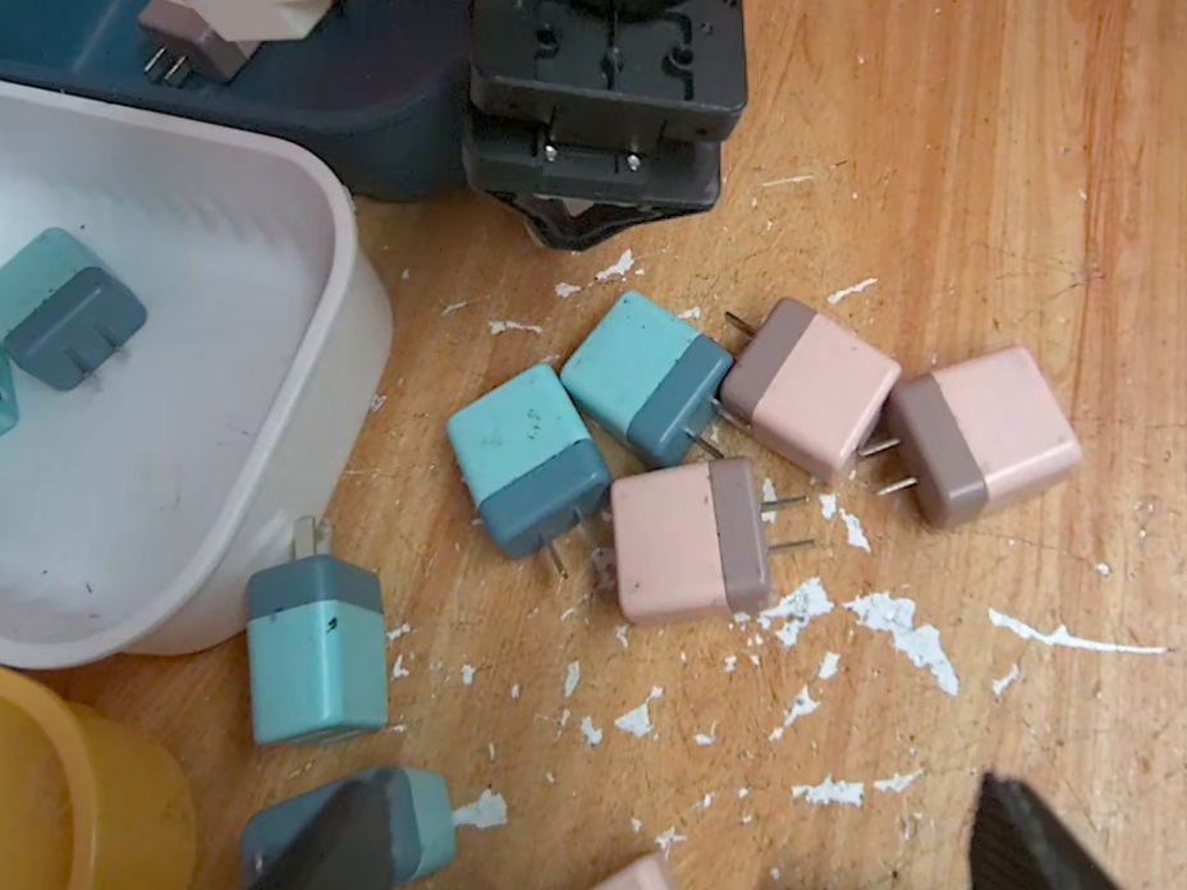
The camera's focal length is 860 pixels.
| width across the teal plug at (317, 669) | 3.9 centimeters |
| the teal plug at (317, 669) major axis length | 6.3 centimeters |
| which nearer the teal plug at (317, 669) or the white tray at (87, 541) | The teal plug |
